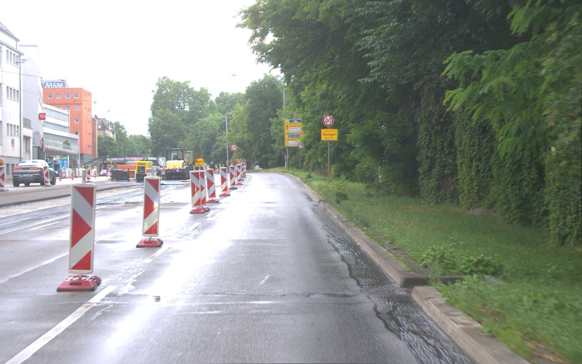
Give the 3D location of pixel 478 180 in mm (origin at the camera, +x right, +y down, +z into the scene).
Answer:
(4840, 50, 26524)

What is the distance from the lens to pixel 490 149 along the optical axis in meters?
26.0

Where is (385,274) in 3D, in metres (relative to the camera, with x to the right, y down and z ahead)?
(1.32, 1.30, 14.16)

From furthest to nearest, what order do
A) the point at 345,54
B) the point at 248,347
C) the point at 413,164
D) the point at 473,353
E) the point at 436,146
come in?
the point at 345,54
the point at 413,164
the point at 436,146
the point at 248,347
the point at 473,353

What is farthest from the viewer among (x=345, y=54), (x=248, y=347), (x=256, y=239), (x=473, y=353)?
(x=345, y=54)

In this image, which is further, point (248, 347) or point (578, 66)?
point (578, 66)

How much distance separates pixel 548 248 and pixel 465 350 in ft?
27.1

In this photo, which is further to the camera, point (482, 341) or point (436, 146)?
point (436, 146)

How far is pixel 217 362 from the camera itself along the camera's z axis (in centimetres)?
805

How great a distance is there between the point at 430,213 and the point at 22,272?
13626 millimetres

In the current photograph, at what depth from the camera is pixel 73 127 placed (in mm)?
12510

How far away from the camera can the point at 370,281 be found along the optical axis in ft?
43.4

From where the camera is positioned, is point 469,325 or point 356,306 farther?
point 356,306

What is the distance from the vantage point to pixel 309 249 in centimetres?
1829

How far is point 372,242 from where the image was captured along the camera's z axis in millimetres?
18175

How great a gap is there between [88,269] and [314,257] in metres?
4.98

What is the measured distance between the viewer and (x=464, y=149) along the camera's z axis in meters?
30.3

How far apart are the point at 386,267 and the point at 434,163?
17033 millimetres

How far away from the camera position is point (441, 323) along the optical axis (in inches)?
386

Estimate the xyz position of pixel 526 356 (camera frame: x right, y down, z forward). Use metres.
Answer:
(1.69, 1.26, 7.41)

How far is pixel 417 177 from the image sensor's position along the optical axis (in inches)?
1384

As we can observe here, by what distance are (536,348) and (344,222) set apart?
1792 centimetres

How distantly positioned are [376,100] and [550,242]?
1816cm
